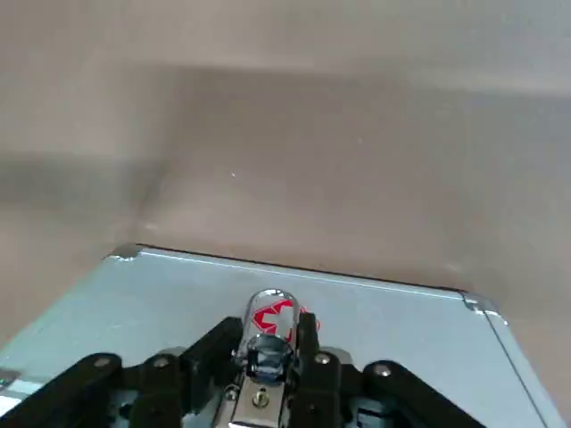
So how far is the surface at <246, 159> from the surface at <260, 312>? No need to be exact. 9 cm
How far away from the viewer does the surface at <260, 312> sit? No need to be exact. 17 cm
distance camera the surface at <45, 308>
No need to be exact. 28 cm
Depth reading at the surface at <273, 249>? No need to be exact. 23 cm
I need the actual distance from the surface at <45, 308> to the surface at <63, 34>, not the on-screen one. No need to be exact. 21 cm
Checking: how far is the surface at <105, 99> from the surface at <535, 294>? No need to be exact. 29 cm
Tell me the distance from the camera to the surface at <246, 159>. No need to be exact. 20 cm
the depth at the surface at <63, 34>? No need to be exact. 19 cm
